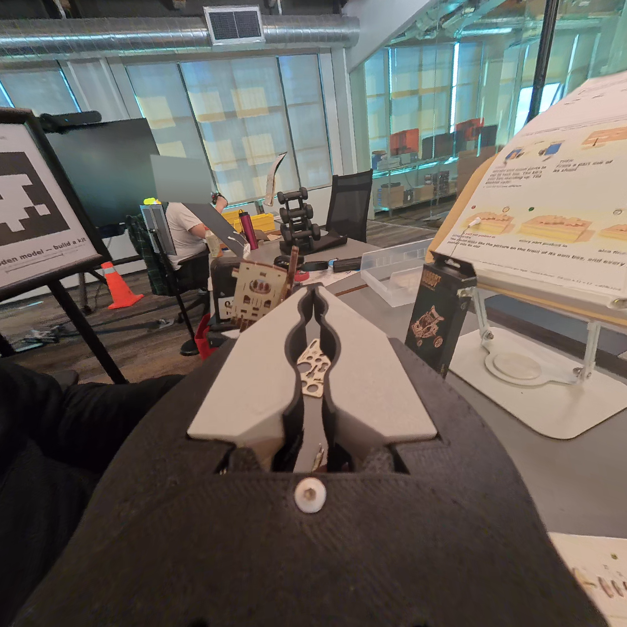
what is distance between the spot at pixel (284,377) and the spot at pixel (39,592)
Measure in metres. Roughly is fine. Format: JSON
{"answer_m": 0.06}

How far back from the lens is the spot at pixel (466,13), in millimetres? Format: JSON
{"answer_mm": 3827}

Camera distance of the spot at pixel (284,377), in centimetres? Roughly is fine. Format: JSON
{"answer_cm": 8}

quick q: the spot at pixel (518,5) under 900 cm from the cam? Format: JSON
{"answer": true}

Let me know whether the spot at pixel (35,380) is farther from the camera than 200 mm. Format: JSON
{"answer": true}

